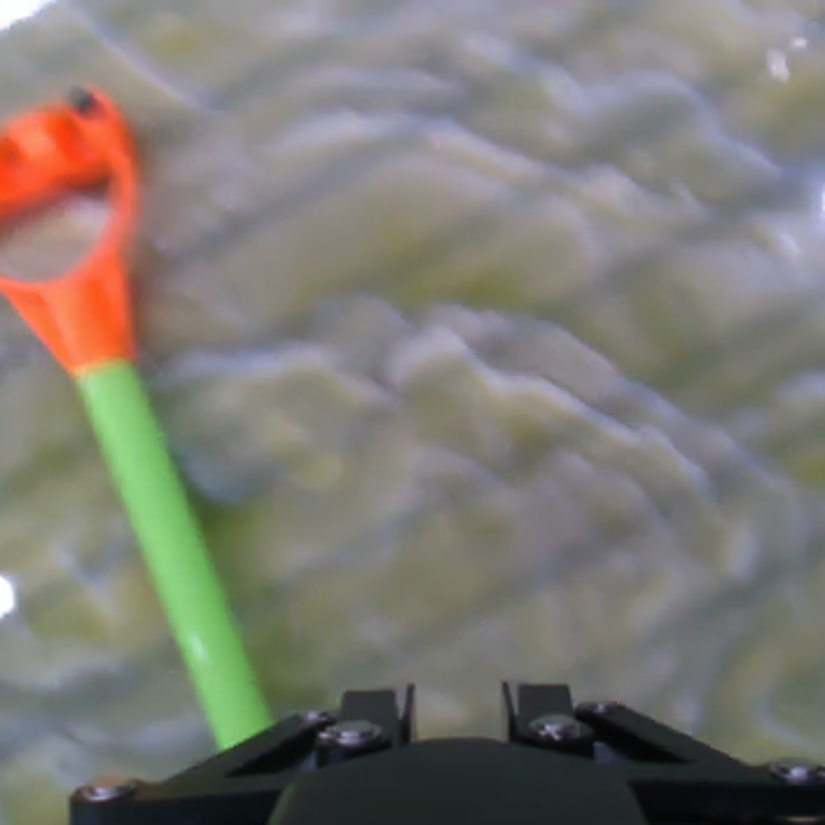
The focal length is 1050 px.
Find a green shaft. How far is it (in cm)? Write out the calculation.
Pixel: (132, 442)
Opposite edges: (147, 561), (202, 540)
Apparent size = √((202 - 147)² + (561 - 540)²) = 59 px
Actual size ≈ 2.0 cm
Distance from the camera = focal length × actual size / apparent size = 1050 × 2.0 / 59 = 35.6 cm
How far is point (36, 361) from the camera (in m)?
0.384
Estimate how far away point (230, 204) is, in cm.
37.9
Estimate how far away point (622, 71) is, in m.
0.373
